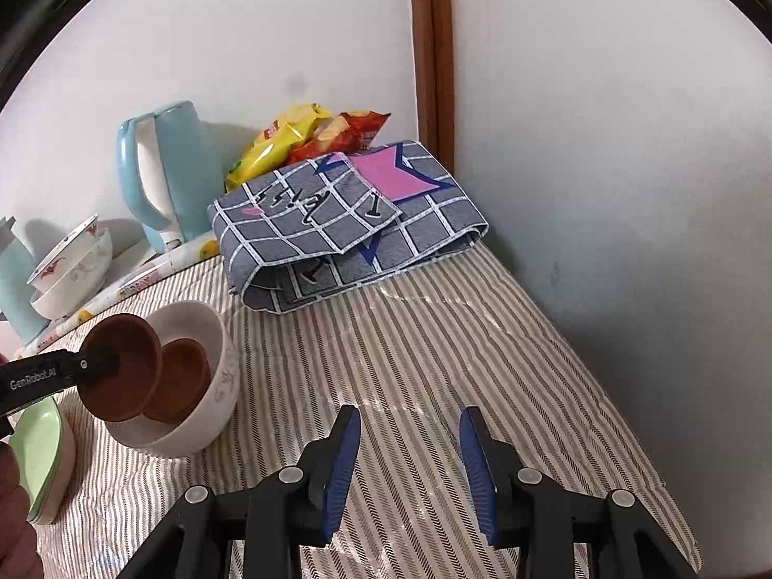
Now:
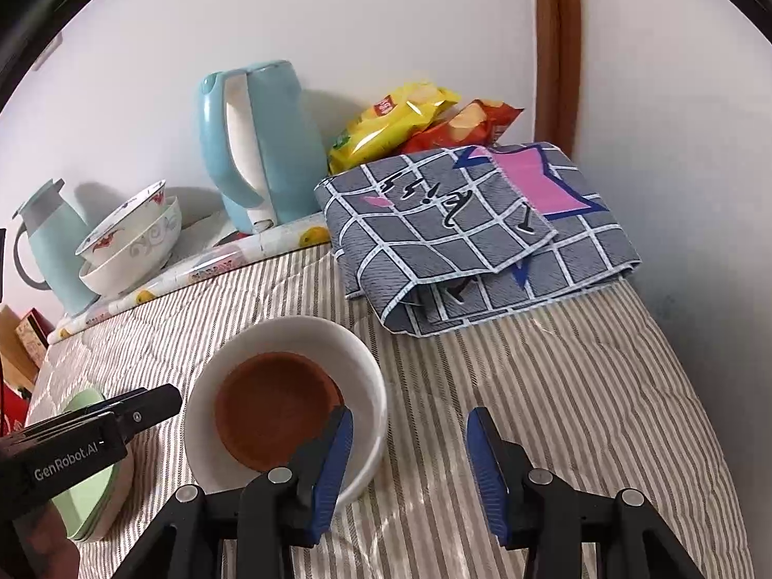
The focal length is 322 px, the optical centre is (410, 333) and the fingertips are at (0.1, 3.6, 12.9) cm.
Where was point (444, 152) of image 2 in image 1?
[307, 163]
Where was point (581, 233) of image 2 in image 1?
[427, 210]
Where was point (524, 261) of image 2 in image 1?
[372, 241]
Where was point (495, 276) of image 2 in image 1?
[344, 257]
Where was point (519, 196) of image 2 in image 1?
[369, 188]
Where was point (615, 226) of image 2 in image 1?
[462, 198]
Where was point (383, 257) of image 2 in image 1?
[243, 252]
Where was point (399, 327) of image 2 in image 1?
[260, 306]
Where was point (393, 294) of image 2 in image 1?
[246, 278]
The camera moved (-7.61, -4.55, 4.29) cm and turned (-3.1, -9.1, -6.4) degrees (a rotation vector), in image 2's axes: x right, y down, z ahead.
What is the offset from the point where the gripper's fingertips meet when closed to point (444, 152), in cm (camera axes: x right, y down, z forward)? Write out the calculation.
Match in image 1: (307, 163)
Lens distortion: too large to triangulate
Depth by eye ≈ 27.4 cm
Right of the camera ≈ 3.2 cm
Down from the camera ≈ -17.4 cm
From the fingertips = (right, down, depth) − fingertips = (3.2, -17.4, 27.4) − (0.1, 3.6, 12.9) = (3.1, -21.0, 14.5) cm
Is that point where the fingertips would close? no
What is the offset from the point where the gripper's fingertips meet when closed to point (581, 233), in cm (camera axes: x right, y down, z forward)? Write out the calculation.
Match in image 1: (427, 210)
Lens distortion: too large to triangulate
Depth by eye ≈ 25.3 cm
Right of the camera ≈ 15.6 cm
Down from the camera ≈ -9.1 cm
From the fingertips = (right, down, depth) − fingertips = (15.6, -9.1, 25.3) − (0.1, 3.6, 12.9) = (15.5, -12.7, 12.4) cm
Is that point where the fingertips would close? no
